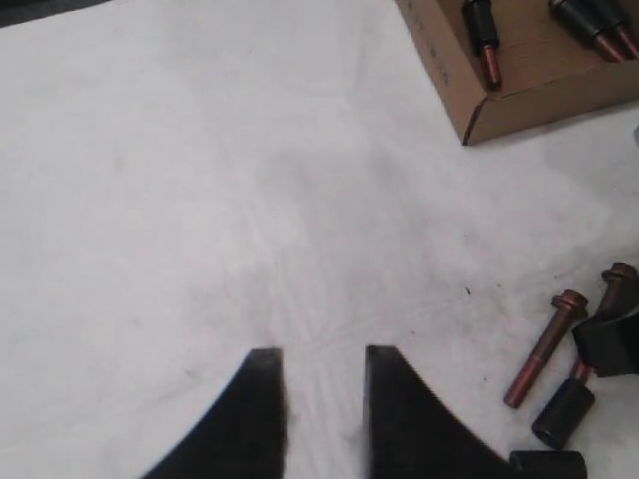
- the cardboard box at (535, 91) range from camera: 34.0 cm.
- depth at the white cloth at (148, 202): 36.6 cm.
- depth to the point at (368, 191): 36.7 cm.
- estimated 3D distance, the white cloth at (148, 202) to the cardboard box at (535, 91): 23.8 cm.
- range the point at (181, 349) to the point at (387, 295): 12.0 cm.
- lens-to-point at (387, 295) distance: 34.3 cm.
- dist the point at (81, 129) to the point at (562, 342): 31.9 cm.
